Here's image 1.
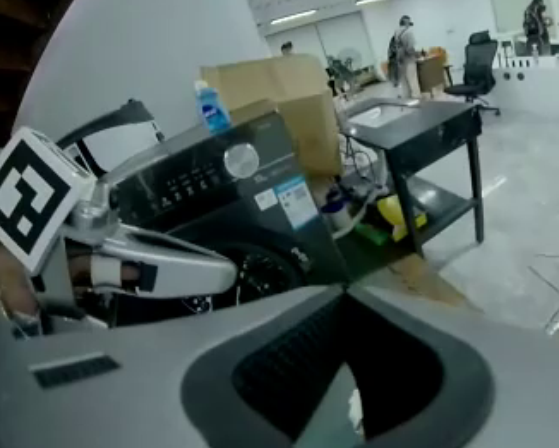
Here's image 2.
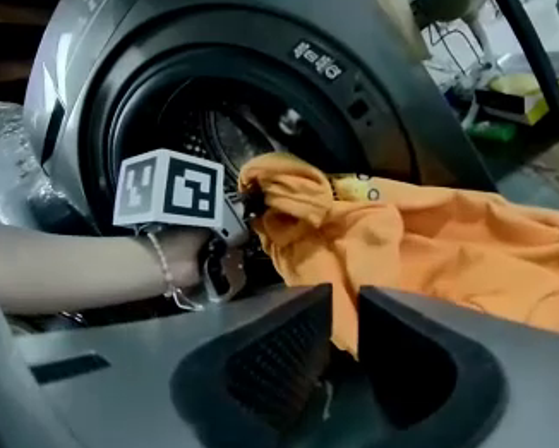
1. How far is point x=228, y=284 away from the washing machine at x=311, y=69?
0.241m
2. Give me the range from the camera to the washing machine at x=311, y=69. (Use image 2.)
0.227m
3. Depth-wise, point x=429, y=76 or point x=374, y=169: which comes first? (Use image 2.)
point x=429, y=76
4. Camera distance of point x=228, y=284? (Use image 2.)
0.293m
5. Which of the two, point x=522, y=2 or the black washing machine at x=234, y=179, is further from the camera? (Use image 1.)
point x=522, y=2
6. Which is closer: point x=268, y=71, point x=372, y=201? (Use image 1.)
point x=268, y=71
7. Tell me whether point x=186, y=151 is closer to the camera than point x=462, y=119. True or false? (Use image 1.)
true
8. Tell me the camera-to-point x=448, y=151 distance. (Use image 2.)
0.238m
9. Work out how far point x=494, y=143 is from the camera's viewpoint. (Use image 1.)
1.827m
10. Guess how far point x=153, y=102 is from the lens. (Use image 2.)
0.305m
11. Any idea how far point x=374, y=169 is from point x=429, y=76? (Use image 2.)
0.120m
